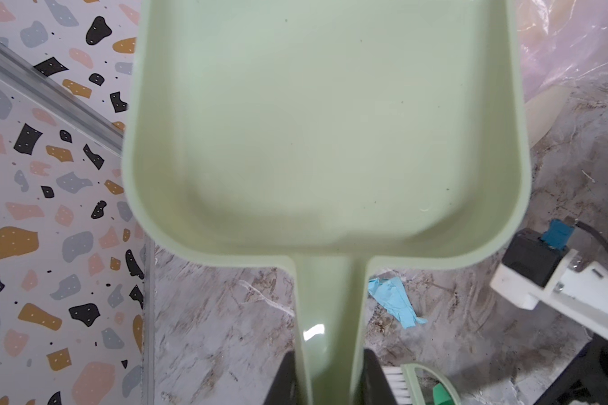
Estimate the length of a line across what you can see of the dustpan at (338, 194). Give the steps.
Real size ≈ 11.3 cm
Endpoints: (124, 180), (526, 207)
Size in the image = sqrt((526 - 124)^2 + (207 - 180)^2) = 403 px
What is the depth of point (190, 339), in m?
0.436
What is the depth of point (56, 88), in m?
0.511
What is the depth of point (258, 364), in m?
0.392
